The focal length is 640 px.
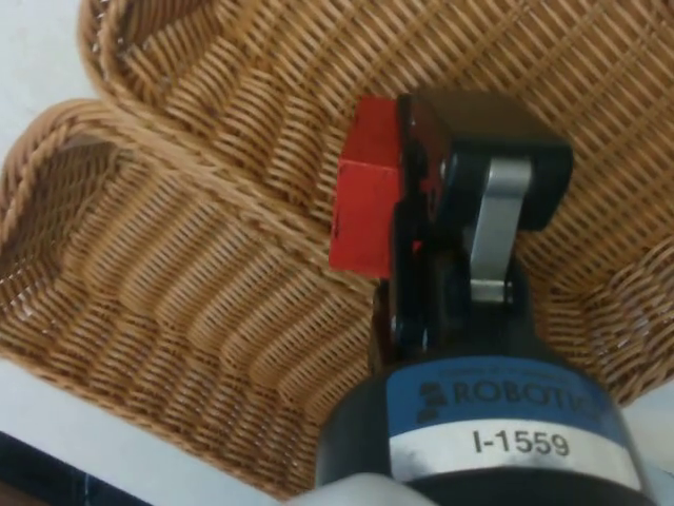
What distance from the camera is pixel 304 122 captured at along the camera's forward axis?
291mm

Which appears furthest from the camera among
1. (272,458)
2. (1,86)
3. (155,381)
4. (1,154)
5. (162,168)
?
(272,458)

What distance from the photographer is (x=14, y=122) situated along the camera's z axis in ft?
1.133

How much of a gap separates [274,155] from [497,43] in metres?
0.104

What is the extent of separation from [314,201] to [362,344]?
0.148 meters

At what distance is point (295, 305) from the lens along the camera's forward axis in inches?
15.35

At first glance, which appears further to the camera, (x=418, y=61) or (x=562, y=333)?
(x=562, y=333)

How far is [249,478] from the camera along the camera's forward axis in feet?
1.398

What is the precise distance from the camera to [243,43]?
284 mm

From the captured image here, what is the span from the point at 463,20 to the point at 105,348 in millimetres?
285

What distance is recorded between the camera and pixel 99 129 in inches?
10.51

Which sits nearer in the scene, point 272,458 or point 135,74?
point 135,74

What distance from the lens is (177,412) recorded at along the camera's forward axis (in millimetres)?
413

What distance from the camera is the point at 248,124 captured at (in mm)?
276

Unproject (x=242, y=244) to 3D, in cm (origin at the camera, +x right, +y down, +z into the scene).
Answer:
(-5.5, -1.2, 36.5)

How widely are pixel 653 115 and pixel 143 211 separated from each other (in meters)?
0.260

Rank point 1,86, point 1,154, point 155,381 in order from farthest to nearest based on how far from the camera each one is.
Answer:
point 155,381, point 1,154, point 1,86

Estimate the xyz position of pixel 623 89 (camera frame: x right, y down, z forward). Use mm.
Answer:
(120, -74, 272)

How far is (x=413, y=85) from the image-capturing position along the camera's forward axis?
28.6 cm

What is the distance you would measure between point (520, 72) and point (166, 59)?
0.147 metres

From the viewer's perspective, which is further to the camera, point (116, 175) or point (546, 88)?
point (116, 175)

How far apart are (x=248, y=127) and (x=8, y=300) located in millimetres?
198

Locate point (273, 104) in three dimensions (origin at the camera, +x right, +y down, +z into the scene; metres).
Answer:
(-0.029, -0.071, 0.286)
